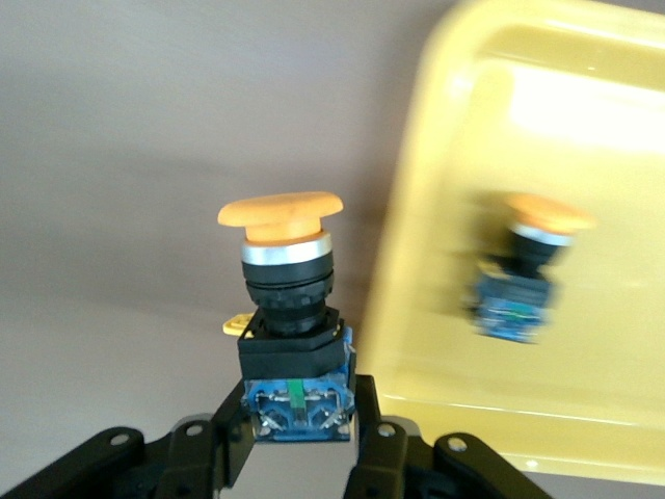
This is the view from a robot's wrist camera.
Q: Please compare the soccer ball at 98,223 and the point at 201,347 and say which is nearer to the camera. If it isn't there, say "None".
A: None
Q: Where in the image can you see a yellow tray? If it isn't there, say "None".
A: 436,343
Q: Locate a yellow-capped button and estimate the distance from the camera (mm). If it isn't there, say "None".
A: 289,312, 124 mm
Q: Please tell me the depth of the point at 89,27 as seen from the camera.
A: 191 mm from the camera.
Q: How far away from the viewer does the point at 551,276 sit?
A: Maybe 246 mm.
